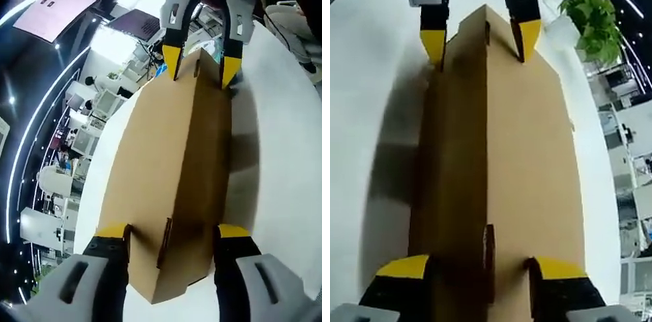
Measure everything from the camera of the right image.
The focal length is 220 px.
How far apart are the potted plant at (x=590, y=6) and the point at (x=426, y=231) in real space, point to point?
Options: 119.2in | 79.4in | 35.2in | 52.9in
35.2in
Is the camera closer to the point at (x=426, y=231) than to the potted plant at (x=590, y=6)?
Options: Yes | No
Yes
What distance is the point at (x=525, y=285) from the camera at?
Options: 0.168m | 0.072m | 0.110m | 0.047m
0.110m
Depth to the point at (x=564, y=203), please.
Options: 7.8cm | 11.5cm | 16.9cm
16.9cm
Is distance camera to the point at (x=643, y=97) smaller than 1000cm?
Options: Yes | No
Yes
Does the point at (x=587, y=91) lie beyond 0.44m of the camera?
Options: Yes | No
Yes
